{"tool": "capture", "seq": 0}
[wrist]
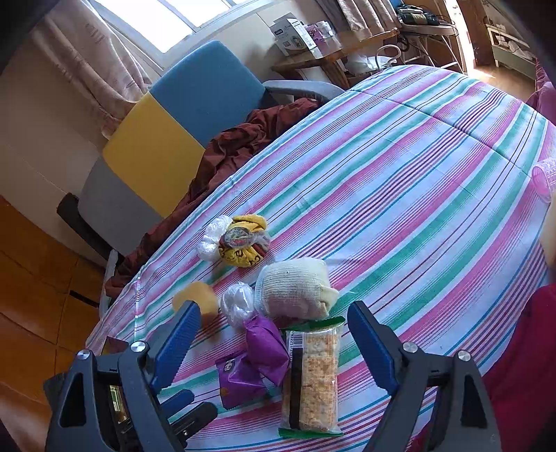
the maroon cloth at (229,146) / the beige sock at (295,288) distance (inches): 20.0
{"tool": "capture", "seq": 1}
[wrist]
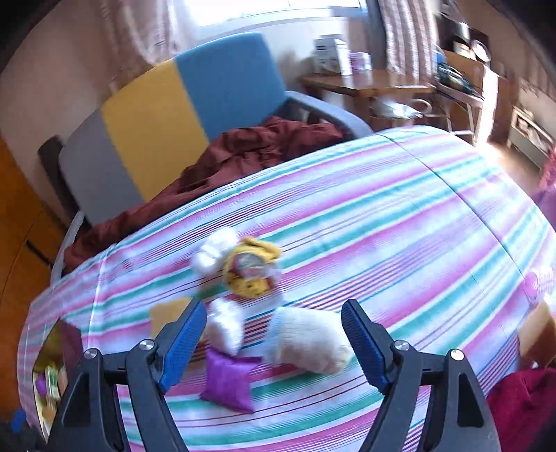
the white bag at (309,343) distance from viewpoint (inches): 6.3
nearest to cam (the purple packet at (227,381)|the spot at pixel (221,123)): purple packet at (227,381)
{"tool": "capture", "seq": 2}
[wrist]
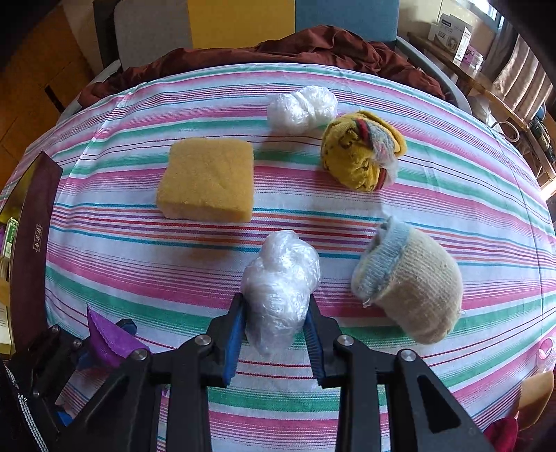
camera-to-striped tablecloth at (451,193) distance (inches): 6.1
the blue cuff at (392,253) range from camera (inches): 4.0
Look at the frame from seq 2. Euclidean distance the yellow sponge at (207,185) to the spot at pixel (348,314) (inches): 4.7
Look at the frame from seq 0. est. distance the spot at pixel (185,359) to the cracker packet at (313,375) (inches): 8.0
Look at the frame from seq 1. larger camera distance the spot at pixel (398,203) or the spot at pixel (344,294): spot at pixel (398,203)
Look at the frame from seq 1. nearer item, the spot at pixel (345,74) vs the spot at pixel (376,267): spot at pixel (376,267)
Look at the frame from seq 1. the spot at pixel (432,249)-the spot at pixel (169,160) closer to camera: spot at pixel (432,249)
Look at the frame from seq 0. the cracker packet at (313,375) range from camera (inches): 5.7
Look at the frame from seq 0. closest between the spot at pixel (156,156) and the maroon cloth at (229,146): maroon cloth at (229,146)
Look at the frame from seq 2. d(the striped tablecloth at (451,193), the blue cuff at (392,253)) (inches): 5.5
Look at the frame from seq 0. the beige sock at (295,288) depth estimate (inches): 6.9
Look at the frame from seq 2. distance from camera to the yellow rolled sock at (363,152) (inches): 4.5
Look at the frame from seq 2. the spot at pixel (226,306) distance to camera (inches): 5.0
